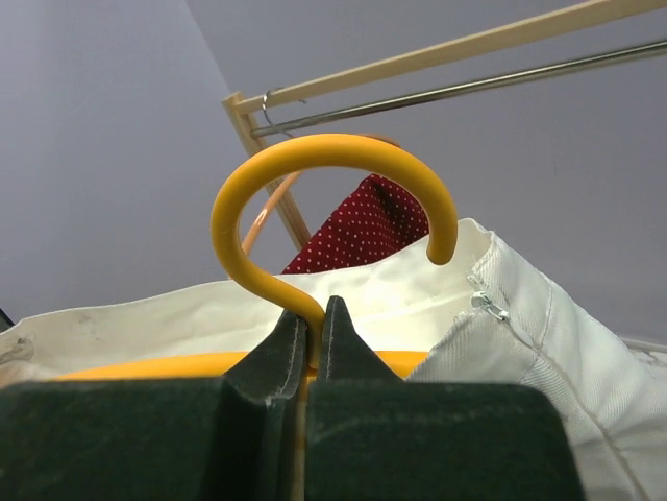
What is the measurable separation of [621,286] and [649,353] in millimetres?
122

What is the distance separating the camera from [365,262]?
0.510m

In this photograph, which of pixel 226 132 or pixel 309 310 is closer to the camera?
pixel 309 310

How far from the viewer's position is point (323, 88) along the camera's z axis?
1.226ft

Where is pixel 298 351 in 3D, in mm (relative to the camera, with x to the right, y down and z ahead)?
(-9, 23, 96)

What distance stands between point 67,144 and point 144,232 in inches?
8.01

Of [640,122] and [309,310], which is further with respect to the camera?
[640,122]

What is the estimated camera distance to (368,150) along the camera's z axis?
8.9 centimetres

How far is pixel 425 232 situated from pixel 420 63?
296 mm

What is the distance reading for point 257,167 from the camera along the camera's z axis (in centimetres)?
9.3

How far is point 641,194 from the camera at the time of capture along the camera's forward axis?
0.574 meters

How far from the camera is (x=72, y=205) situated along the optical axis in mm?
729

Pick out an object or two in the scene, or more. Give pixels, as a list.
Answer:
- hanger (320,151)

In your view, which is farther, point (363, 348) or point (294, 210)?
point (294, 210)

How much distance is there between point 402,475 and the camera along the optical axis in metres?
0.030

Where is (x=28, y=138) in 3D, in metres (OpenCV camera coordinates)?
(-0.515, -0.191, 0.677)

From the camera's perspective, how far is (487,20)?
539mm

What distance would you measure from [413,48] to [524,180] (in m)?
0.276
